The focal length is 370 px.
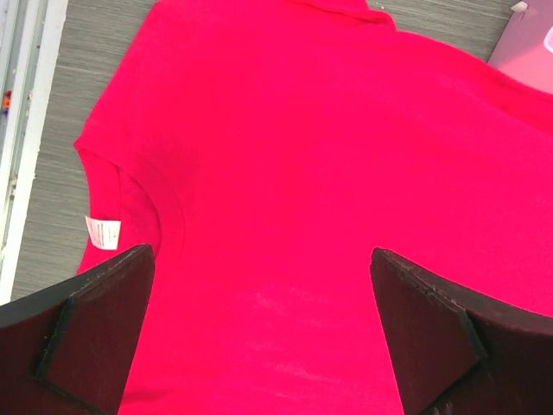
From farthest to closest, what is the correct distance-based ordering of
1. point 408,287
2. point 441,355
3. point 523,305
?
point 523,305
point 408,287
point 441,355

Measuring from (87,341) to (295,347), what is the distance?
0.880ft

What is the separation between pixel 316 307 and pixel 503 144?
223 mm

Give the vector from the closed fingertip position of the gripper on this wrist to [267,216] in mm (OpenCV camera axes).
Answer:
(-2, -11, 186)

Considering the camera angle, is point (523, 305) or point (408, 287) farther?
point (523, 305)

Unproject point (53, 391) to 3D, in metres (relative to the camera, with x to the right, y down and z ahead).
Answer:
(-0.048, 0.040, 0.079)

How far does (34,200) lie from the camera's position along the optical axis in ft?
1.08

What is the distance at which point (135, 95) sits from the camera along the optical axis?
0.32 metres

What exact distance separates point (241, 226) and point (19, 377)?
10.53 inches

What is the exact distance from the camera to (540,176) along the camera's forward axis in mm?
343

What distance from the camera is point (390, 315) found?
0.13m

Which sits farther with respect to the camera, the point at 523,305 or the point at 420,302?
the point at 523,305

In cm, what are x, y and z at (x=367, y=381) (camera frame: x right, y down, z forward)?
(8.3, 15.9, 34.0)

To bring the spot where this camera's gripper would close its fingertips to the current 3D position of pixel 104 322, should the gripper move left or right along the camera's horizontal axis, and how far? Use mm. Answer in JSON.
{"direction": "left", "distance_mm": 42}

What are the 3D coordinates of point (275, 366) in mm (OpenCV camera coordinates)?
(-1, 143, 336)

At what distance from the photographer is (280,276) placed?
336 millimetres

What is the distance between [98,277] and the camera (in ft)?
0.34

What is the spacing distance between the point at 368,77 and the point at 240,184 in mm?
149

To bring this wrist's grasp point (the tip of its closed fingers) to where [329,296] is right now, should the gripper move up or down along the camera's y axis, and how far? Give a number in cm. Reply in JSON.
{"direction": "down", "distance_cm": 6.1}

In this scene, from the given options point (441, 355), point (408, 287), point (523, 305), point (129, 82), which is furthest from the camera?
point (523, 305)

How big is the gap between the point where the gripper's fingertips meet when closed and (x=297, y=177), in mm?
194

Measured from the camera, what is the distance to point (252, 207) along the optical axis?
33.5 cm

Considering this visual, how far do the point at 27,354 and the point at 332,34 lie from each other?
13.15 inches

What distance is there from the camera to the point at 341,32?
1.087 ft

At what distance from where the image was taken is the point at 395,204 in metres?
0.34

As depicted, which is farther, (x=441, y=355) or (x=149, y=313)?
(x=149, y=313)

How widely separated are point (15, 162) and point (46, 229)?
72 millimetres
